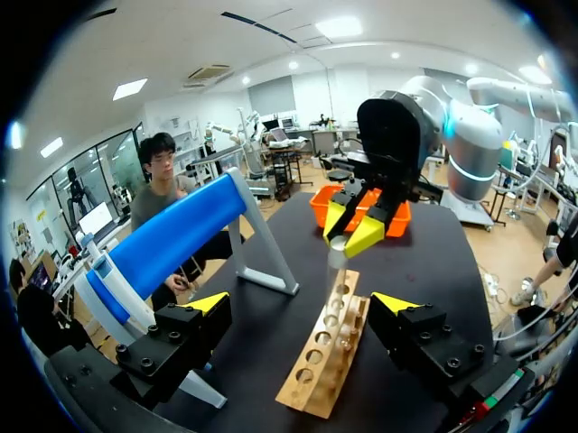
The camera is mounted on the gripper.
the spot at pixel 295,247 camera distance ... 533 mm.
the spot at pixel 272,145 range from camera ... 2185 mm.
the spot at pixel 360,160/the spot at pixel 449,216 farther from lens ... The spot at pixel 449,216.
the spot at pixel 415,273/the spot at pixel 170,207 farther from lens ... The spot at pixel 415,273.
the spot at pixel 340,198 range from camera ... 221 mm.
